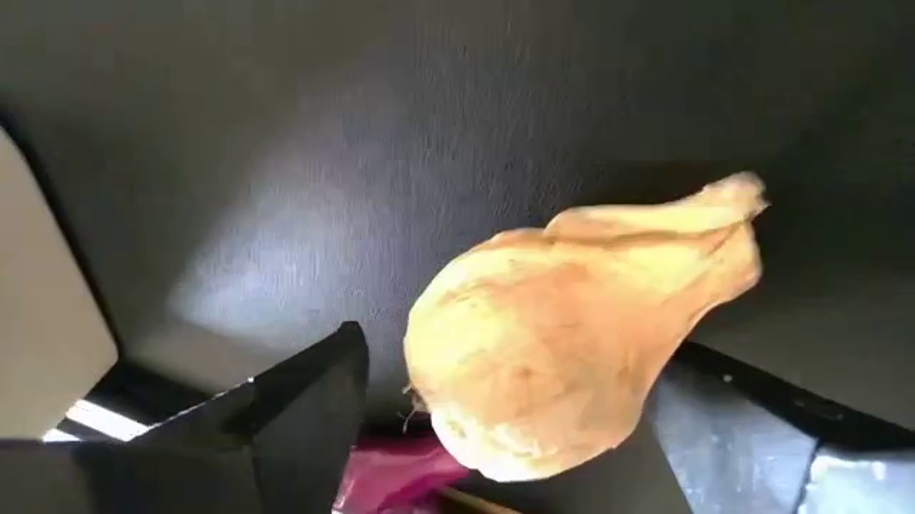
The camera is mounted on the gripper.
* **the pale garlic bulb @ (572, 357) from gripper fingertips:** 3 centimeters
